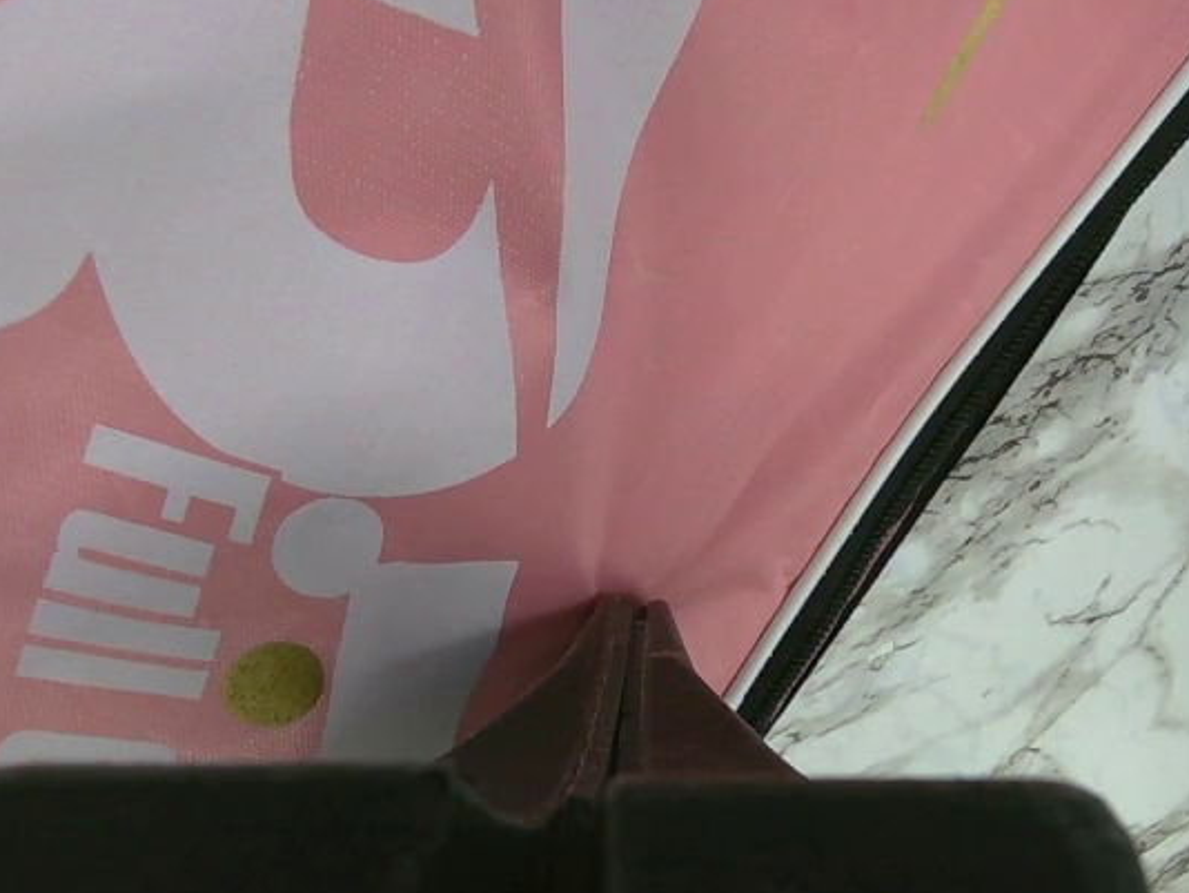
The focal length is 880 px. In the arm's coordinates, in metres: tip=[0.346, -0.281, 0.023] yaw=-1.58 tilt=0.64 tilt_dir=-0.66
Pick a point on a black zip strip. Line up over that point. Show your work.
Black zip strip: at (985, 381)
Spot straight below the gripper: (619, 601)
Error right in the image ≈ 0.075 m
Error up in the image ≈ 0.034 m
Image right, in the arm's axes = (cos(yaw), sin(yaw)) = (cos(-1.58), sin(-1.58)) = (-0.009, -1.000)
Image up, in the arm's axes = (-sin(yaw), cos(yaw)) = (1.000, -0.009)
Move = error right · image right + error up · image up = 0.075 · (-0.009, -1.000) + 0.034 · (1.000, -0.009) = (0.033, -0.075) m
Goal = tip + move = (0.346, -0.281) + (0.033, -0.075) = (0.379, -0.356) m
Distance to move = √(0.033² + (-0.075)²) = 0.082 m
Lined up before moving (within 0.02 m)? 0.082 ≥ 0.02, so no
